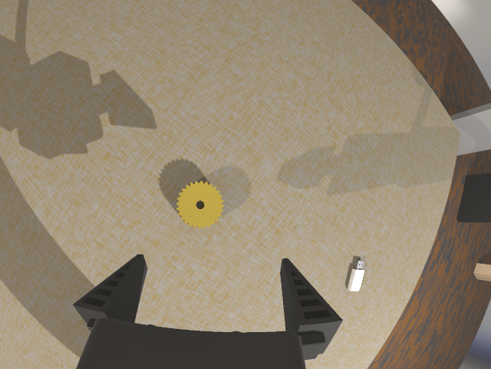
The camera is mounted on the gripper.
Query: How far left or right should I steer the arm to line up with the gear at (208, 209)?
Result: Left by 13 mm.
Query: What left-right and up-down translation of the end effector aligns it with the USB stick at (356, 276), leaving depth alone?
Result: Right by 168 mm / down by 126 mm.
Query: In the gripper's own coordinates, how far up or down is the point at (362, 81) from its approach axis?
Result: Up by 106 mm.
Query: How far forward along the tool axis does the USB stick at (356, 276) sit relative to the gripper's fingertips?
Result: ~90 mm.
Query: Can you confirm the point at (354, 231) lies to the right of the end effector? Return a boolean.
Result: True
